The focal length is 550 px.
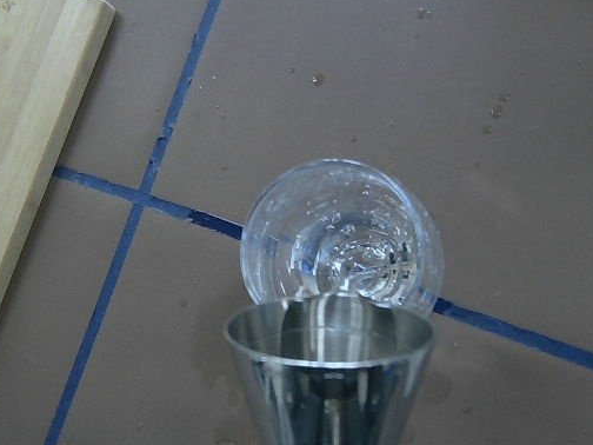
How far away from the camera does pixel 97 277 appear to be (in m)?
0.420

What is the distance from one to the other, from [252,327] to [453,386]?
0.209 meters

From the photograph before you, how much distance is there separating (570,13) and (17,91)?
418 mm

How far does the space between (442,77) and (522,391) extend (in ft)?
0.703

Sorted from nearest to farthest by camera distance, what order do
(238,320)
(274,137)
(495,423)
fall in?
1. (238,320)
2. (495,423)
3. (274,137)

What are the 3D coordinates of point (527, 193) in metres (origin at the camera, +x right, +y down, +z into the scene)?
(0.150, -0.019, 0.360)

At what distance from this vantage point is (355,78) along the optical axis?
15.65 inches

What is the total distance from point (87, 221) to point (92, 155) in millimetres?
54

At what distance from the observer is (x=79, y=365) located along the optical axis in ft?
1.353

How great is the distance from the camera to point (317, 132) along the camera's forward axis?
1.306 ft

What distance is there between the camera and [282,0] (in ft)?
1.377

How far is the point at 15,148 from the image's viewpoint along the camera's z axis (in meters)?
0.435

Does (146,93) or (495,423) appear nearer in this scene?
(495,423)

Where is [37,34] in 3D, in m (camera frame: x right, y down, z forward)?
(-0.213, -0.154, 0.447)

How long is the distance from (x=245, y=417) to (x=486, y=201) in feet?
0.723

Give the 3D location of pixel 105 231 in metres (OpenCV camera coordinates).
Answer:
(-0.149, 0.007, 0.424)

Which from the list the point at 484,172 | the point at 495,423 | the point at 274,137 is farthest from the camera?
the point at 274,137

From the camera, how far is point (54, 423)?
1.345ft

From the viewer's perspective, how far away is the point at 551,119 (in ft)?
1.191

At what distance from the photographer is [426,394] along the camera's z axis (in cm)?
35.5

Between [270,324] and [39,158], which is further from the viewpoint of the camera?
[39,158]

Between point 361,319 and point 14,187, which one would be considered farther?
point 14,187

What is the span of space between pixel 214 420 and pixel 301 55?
272 millimetres
